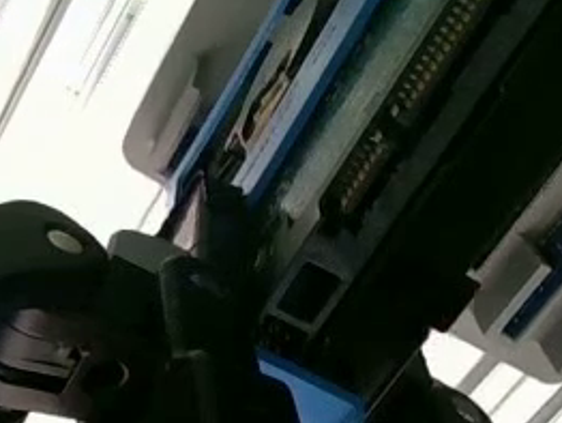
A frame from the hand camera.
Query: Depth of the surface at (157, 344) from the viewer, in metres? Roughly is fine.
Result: 0.11 metres
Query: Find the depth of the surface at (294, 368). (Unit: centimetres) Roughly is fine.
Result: 12 centimetres
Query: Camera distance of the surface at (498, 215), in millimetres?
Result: 118 millimetres
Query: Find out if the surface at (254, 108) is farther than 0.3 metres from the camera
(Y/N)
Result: N
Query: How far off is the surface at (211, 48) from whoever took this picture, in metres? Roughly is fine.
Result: 0.30 metres
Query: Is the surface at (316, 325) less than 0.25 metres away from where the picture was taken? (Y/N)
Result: Y
